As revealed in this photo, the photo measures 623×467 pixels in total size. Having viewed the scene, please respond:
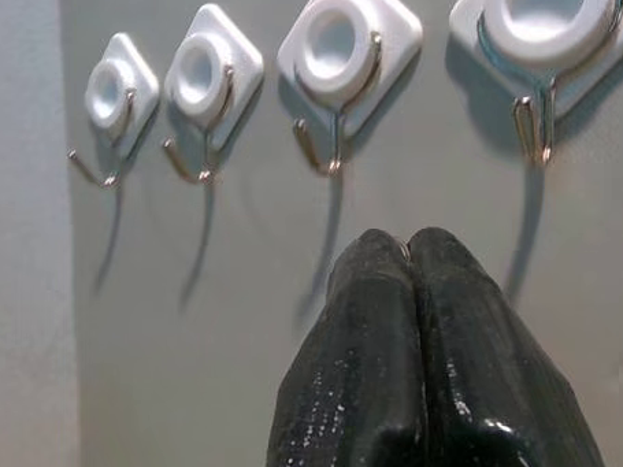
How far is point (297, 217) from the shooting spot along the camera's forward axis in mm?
184

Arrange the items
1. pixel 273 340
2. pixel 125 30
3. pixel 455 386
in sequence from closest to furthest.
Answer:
pixel 455 386 → pixel 273 340 → pixel 125 30

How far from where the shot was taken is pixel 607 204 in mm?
122

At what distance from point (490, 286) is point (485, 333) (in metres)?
0.012

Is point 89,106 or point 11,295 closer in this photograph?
point 89,106

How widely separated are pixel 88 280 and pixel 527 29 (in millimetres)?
228

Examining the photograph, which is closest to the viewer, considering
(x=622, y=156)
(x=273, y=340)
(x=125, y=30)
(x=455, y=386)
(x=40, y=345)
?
(x=455, y=386)

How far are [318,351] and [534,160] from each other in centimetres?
9.1

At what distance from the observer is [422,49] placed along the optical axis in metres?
0.150

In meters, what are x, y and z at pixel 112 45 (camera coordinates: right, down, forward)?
(-0.081, -0.077, 0.233)

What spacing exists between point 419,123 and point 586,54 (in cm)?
4.7

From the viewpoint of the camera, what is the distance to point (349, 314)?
0.068 m

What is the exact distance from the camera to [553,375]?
0.063 m

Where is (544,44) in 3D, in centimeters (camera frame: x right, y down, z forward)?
(5.3, -4.3, 12.2)

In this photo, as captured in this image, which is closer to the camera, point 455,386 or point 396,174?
point 455,386

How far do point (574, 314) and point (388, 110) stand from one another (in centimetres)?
7.6

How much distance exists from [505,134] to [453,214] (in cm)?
2.5

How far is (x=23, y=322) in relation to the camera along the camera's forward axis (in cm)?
32.9

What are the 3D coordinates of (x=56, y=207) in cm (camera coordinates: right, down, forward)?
(-12.8, -1.3, 29.1)

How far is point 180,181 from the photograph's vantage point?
22.4cm

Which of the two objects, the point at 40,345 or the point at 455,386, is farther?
the point at 40,345

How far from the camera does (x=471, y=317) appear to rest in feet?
0.222

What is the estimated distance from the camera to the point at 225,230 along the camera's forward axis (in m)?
0.208
